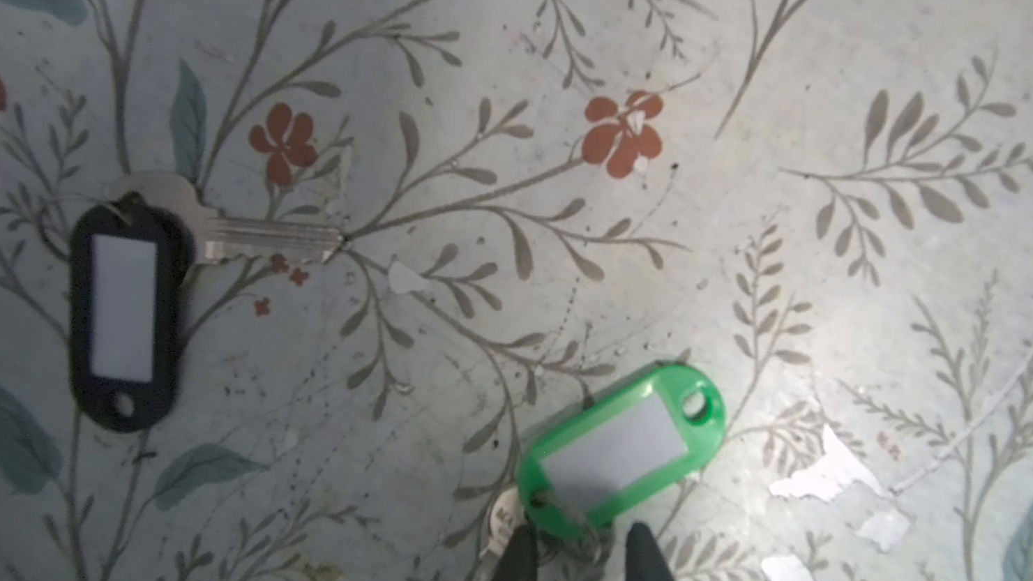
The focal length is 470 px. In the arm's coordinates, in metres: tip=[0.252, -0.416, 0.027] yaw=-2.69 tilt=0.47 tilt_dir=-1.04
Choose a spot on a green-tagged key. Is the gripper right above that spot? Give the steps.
Green-tagged key: at (622, 448)
Spot straight below the gripper: (575, 527)
Offset right in the picture ≈ 0.011 m
Offset up in the picture ≈ 0.017 m
Picture right, in the arm's axes = (cos(yaw), sin(yaw)) = (cos(-2.69), sin(-2.69)) = (-0.900, -0.436)
Picture up, in the arm's axes = (-sin(yaw), cos(yaw)) = (0.436, -0.900)
Move = offset right × picture right + offset up × picture up = 0.011 × (-0.900, -0.436) + 0.017 × (0.436, -0.900) = (-0.002, -0.020) m
New position = tip + move = (0.252, -0.416) + (-0.002, -0.020) = (0.250, -0.436) m
Length of the move = √((-0.002)² + (-0.020)²) = 0.02010 m
Lined up (within 0.02 m)? 0.02010 ≥ 0.02, so no
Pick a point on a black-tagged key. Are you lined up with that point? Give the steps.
Black-tagged key: at (125, 307)
Spot straight below the gripper: (575, 527)
Offset right in the picture ≈ -0.099 m
Offset up in the picture ≈ 0.047 m
Picture right, in the arm's axes = (cos(yaw), sin(yaw)) = (cos(-2.69), sin(-2.69)) = (-0.900, -0.436)
Picture up, in the arm's axes = (-sin(yaw), cos(yaw)) = (0.436, -0.900)
Move = offset right × picture right + offset up × picture up = -0.099 × (-0.900, -0.436) + 0.047 × (0.436, -0.900) = (0.110, 0.001) m
New position = tip + move = (0.252, -0.416) + (0.110, 0.001) = (0.362, -0.415) m
Length of the move = √(0.110² + 0.001²) = 0.110 m
Lined up (within 0.02 m)? 0.110 ≥ 0.02, so no
